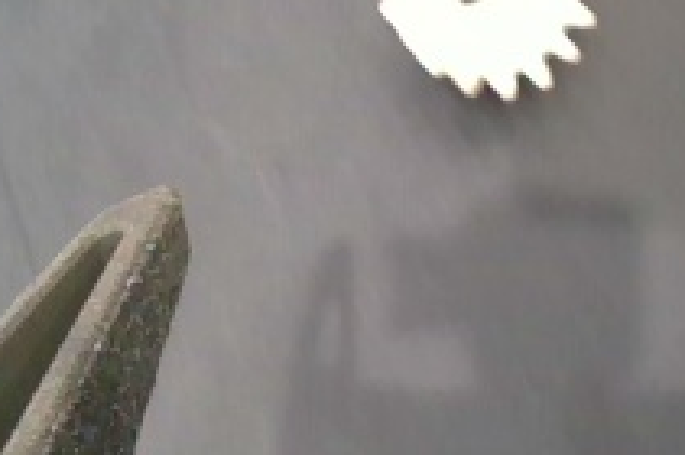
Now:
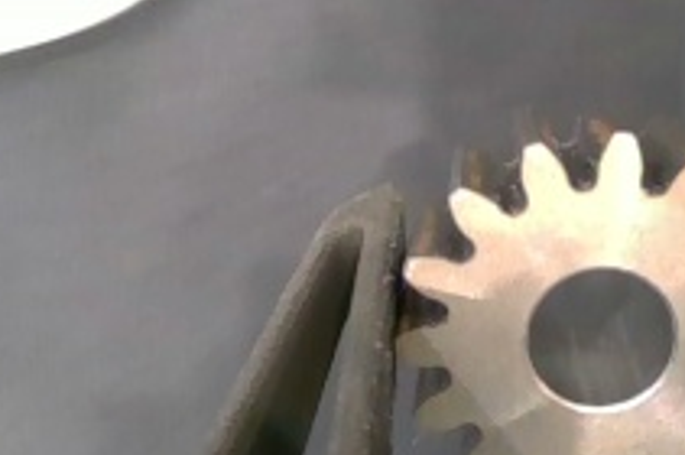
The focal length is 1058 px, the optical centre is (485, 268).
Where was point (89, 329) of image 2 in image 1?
[40, 115]
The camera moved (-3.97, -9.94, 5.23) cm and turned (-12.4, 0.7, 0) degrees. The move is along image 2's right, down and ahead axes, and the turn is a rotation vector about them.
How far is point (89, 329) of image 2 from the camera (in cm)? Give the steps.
Match in image 1: (40, 115)
Lens distortion: small
Corrected for the turn = (40, 115) rotated by (12.4, -0.7, 0) degrees = (-2, -132)
Disparity in y = -132 - 329 = -461 px
Pixels from centre = -132 - 268 = -400 px
Depth = (focal length × move down - pixels from centre × move ahead) / disparity = (1058 × (-9.94) - (-400) × 5.23) / (-461) = (-10516.52 - (-2092)) / (-461) = -8424.52 / (-461) = 18.3 cm
